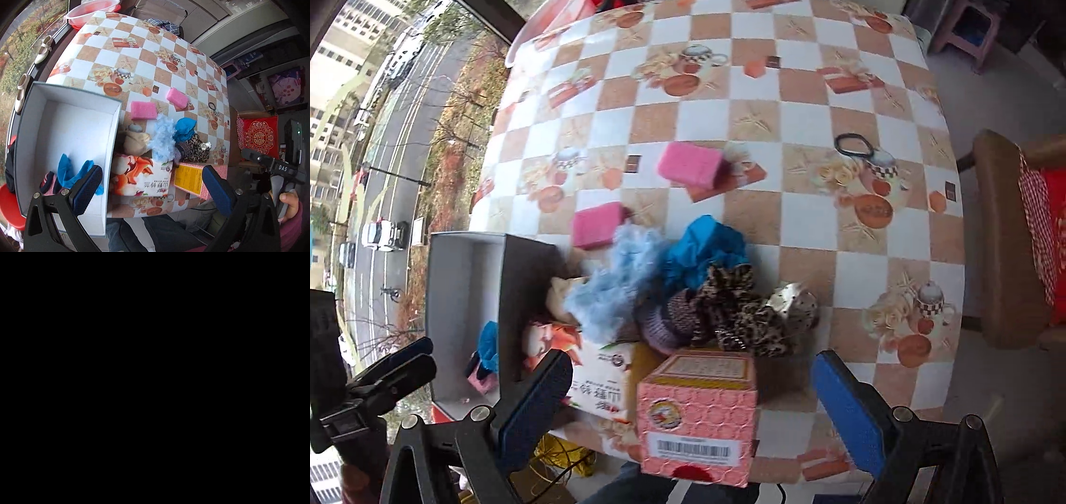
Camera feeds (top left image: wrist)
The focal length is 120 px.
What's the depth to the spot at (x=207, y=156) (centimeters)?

33.9 cm

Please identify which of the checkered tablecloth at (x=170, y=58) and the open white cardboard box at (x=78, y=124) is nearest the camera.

The open white cardboard box

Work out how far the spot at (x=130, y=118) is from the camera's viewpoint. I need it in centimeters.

31.1 cm

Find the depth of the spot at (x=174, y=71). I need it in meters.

0.398 m

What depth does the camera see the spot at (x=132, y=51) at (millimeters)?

331 mm

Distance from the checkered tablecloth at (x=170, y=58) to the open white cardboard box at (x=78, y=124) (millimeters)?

401 mm

